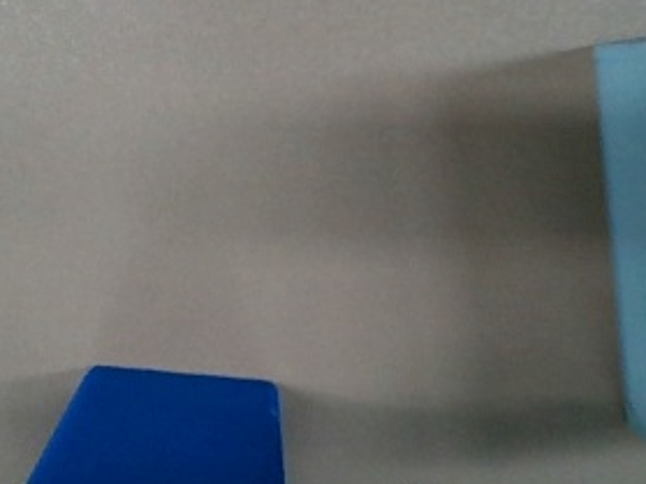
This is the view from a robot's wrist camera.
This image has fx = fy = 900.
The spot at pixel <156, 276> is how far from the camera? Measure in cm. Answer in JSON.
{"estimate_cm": 20.4}
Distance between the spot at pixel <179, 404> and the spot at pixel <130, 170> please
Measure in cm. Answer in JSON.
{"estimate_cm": 5.3}
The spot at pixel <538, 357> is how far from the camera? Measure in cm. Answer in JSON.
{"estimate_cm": 21.5}
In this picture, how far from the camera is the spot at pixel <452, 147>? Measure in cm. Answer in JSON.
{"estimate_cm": 20.4}
